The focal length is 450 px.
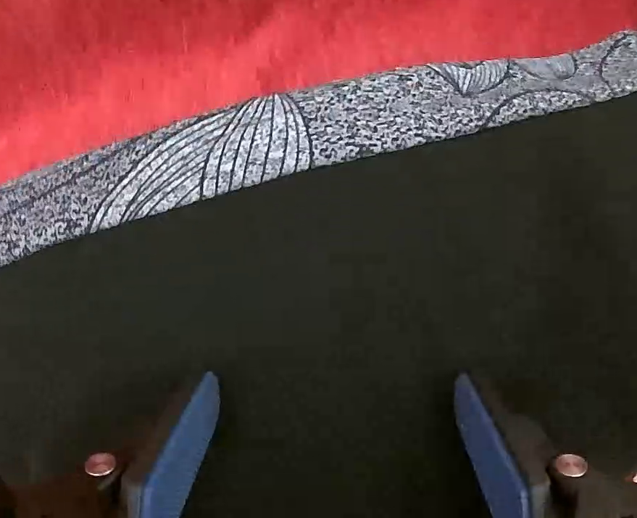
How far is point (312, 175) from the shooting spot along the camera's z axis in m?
0.156

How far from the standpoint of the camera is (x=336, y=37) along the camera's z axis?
198 mm

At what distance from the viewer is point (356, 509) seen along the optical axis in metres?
0.108

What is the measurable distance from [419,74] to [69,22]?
0.156 meters

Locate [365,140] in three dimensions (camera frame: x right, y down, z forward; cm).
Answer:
(1.7, -4.3, 15.7)

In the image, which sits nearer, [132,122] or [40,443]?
[40,443]

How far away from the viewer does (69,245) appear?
142mm

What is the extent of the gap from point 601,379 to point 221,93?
0.609 ft

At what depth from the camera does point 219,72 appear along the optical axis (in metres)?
0.189

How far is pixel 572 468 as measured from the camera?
0.071 metres

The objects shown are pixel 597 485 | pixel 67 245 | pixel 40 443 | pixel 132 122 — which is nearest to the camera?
pixel 597 485

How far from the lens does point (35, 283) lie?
0.454 feet

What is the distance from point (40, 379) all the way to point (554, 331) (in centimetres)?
17.3

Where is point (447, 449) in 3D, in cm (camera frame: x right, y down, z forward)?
(3.6, 5.3, 11.4)

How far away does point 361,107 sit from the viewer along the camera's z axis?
16.0 cm

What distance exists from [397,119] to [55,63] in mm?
160

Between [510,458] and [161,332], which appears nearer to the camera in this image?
[510,458]

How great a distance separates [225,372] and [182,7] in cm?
15.7

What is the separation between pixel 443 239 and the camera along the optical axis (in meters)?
0.149

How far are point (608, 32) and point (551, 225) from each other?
19.3 cm

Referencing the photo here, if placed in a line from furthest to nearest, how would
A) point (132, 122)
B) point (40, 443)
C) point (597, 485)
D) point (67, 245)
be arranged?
1. point (132, 122)
2. point (67, 245)
3. point (40, 443)
4. point (597, 485)

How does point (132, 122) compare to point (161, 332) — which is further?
point (132, 122)

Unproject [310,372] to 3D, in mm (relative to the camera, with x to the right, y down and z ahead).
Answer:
(-2, 33, 127)
